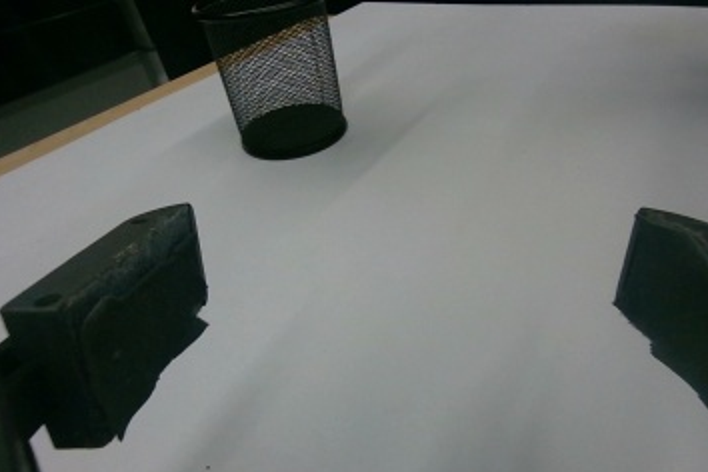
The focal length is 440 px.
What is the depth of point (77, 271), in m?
0.065
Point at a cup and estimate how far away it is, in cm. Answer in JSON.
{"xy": [279, 85], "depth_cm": 28.8}
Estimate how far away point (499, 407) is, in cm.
15.4
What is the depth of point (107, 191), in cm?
31.0
